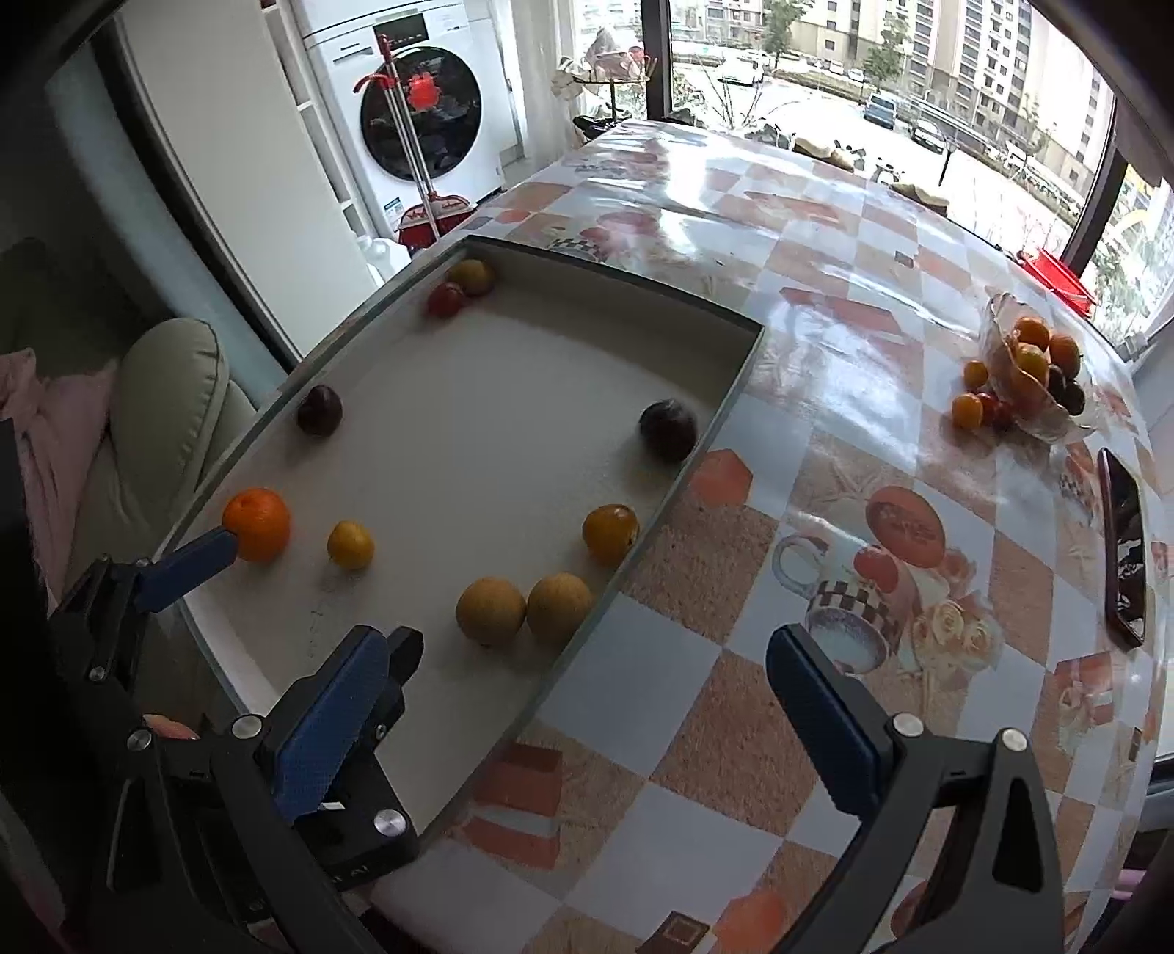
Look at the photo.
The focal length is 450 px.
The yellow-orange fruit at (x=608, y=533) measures 2.2 cm across.
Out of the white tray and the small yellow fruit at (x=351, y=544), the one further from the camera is the white tray.
